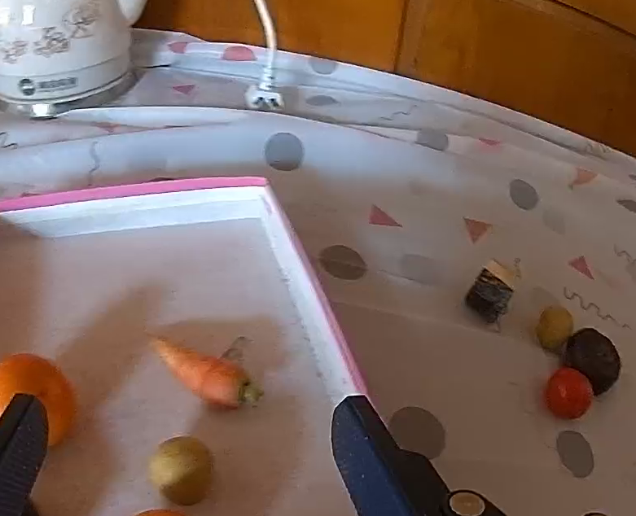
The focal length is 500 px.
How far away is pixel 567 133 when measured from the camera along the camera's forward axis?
51.4 cm

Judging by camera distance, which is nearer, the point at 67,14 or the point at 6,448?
the point at 6,448

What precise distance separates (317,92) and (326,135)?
0.13 m

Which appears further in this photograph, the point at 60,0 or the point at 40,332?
the point at 60,0

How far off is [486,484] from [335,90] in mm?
398

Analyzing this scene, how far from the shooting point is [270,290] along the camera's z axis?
273mm

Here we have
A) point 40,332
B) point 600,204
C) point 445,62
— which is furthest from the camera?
point 445,62

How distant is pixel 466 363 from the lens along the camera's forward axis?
0.881 feet

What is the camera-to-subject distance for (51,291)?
241mm

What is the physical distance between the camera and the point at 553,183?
424mm

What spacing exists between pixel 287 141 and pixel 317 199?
0.187ft

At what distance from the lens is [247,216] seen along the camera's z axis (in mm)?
312

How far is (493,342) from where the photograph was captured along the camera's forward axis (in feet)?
0.94

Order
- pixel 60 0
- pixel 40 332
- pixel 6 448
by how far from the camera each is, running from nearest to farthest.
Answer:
pixel 6 448 → pixel 40 332 → pixel 60 0

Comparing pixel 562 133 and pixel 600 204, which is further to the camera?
pixel 562 133

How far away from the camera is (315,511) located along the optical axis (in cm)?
18.5

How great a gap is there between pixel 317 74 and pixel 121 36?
0.650 feet

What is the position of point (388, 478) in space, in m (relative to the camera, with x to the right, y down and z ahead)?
(0.015, 0.040, 0.085)

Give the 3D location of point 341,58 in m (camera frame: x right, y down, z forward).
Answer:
(0.034, -0.213, 0.511)

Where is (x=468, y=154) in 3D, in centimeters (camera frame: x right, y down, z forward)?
(13.3, -8.7, 41.5)

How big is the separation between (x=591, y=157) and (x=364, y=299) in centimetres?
39.5

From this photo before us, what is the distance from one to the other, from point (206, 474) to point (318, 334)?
3.60 inches

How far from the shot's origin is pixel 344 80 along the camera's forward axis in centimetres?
49.4
